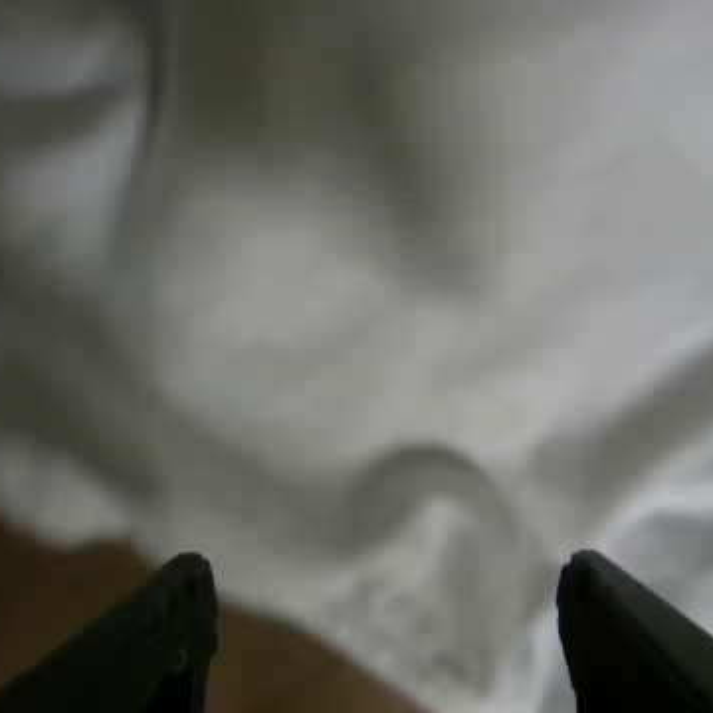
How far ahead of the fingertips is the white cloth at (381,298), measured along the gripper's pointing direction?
1.3 in along the approach axis.

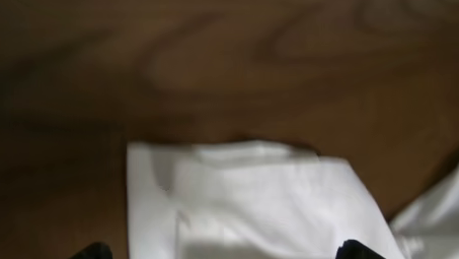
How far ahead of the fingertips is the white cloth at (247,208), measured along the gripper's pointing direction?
3.7 in along the approach axis.

